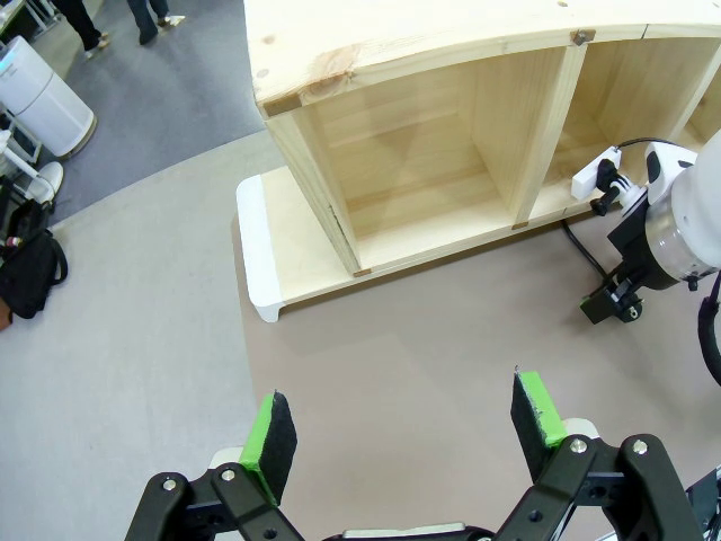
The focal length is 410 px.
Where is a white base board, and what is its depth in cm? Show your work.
Location: (256, 254)
Edges: (243, 252), (272, 247)
Size in the image = √((272 − 243)² + (252 − 247)²) = 29 px
Actual size ≈ 3.8 cm
Depth = focal length × actual size ÷ size in the image = 410 × 3.8 ÷ 29 = 53.7 cm
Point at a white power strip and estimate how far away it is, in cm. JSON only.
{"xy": [588, 174], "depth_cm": 34.5}
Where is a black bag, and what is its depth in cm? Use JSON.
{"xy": [28, 271], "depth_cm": 68.9}
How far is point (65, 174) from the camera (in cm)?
155.4
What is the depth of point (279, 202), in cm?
53.1
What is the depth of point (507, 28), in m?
0.196
